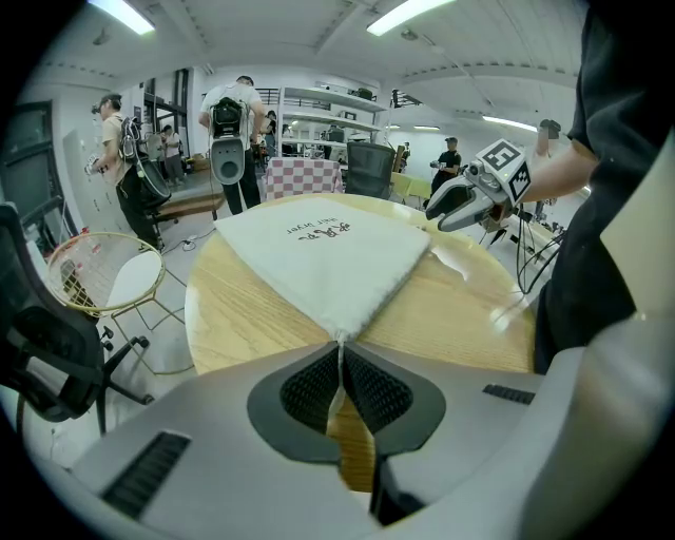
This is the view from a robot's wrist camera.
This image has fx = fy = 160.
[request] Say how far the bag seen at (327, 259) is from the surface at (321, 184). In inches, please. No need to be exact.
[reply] Somewhere around 56 in.
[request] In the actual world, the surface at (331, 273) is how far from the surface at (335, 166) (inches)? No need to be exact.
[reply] About 58 in, straight-line.
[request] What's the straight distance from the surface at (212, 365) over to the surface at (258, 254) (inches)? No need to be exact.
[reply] About 5 in, straight-line.
